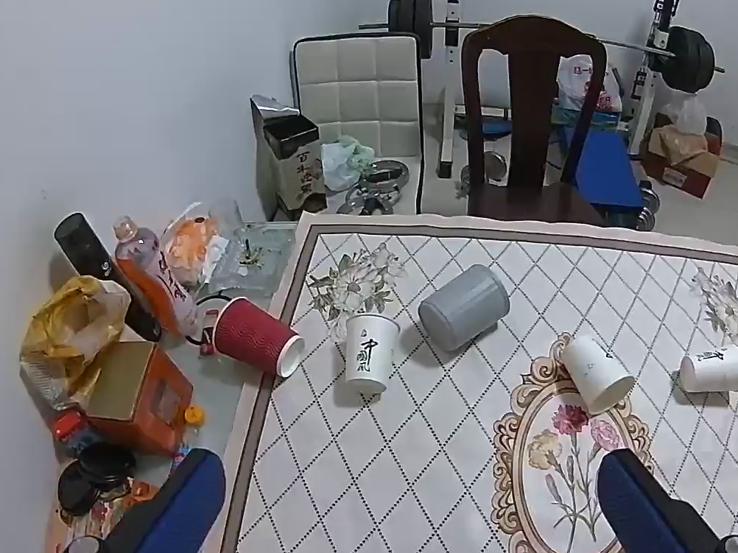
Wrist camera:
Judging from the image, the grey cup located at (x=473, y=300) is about 120 millimeters long.
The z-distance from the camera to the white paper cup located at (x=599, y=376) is 517 millimeters.
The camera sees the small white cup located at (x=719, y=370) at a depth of 517 millimeters.
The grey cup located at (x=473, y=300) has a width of 77 millimeters.
